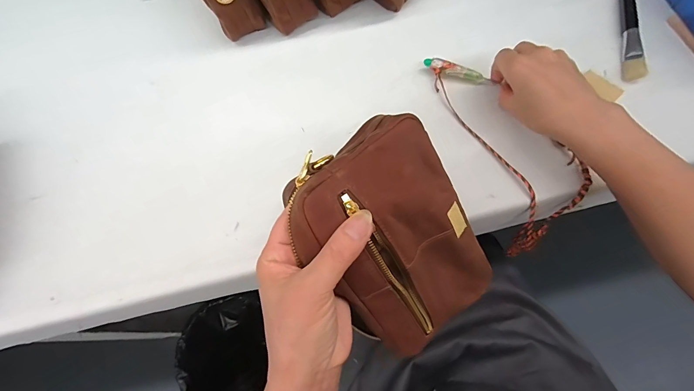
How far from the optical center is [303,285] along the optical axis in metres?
0.210

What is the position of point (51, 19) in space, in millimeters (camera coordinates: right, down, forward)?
(-420, -250, 484)

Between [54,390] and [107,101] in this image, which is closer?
[107,101]

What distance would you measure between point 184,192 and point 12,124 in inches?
9.74

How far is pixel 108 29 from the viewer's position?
1.565 ft

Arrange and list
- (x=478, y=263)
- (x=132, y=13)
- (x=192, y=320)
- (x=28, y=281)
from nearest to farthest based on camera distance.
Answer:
(x=478, y=263), (x=28, y=281), (x=132, y=13), (x=192, y=320)

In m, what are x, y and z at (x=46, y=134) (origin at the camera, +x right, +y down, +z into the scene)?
(-0.361, -0.073, 0.410)

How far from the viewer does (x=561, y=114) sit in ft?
1.008

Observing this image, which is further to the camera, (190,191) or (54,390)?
(54,390)

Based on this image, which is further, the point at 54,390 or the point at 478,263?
the point at 54,390

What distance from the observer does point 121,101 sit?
431 mm

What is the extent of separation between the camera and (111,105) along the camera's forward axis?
16.79 inches

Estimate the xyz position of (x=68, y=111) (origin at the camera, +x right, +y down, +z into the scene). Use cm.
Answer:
(-34.5, -10.4, 42.2)

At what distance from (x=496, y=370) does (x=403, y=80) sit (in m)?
0.392

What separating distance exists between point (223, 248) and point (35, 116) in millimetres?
307

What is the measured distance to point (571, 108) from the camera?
30.0cm

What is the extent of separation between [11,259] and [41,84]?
0.760ft

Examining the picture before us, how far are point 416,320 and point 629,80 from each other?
38.9 centimetres

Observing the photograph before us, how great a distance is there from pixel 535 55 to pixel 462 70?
0.285ft

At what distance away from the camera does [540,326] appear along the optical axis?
0.479 metres

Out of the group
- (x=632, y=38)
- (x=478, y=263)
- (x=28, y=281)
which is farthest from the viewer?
(x=632, y=38)

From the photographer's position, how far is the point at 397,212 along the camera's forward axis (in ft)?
0.767

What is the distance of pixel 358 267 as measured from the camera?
23.7 centimetres
